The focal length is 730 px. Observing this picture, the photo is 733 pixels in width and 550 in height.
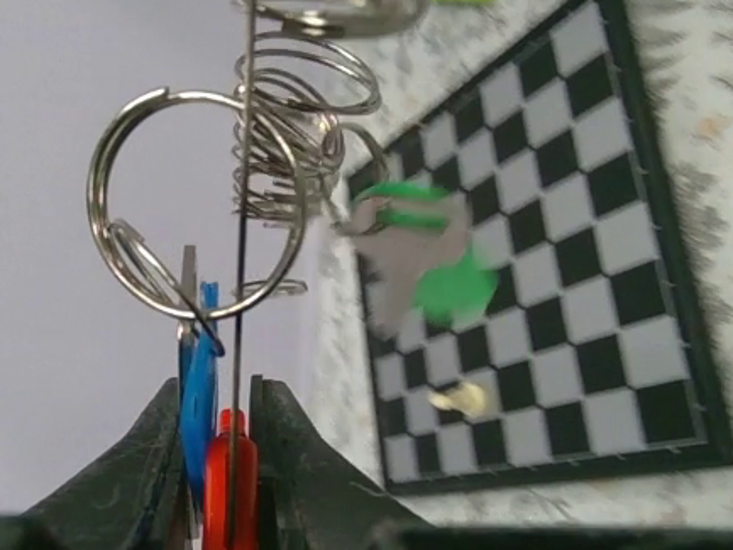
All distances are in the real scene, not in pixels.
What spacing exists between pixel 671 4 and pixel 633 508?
31.0cm

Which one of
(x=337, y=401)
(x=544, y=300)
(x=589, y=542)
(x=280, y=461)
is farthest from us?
(x=337, y=401)

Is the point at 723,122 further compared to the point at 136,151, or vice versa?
the point at 136,151

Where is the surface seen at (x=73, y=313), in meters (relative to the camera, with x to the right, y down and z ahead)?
(-0.291, 0.038, 0.687)

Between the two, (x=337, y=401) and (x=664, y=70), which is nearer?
(x=664, y=70)

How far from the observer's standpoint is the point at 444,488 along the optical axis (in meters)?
0.59

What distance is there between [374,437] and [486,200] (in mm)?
238

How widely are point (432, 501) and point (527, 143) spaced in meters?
0.30

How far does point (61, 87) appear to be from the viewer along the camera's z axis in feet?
2.27

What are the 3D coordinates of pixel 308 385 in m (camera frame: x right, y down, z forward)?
(-0.067, 0.124, 0.817)

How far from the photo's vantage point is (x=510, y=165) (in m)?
0.56

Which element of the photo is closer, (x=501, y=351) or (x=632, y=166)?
(x=632, y=166)

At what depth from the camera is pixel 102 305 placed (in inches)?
27.72

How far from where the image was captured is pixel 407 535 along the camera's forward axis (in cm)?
3.5

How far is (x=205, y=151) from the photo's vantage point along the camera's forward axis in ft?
2.55

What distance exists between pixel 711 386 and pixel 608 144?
0.524ft

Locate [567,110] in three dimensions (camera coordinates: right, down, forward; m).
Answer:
(0.131, -0.109, 0.518)

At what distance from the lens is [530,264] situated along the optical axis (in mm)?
533

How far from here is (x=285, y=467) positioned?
0.10 m

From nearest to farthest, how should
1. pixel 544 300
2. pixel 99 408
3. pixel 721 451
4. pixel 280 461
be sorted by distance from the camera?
1. pixel 280 461
2. pixel 721 451
3. pixel 544 300
4. pixel 99 408

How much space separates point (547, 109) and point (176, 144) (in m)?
0.40

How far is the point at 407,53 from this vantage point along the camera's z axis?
71.0 cm

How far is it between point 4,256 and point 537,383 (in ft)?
1.60
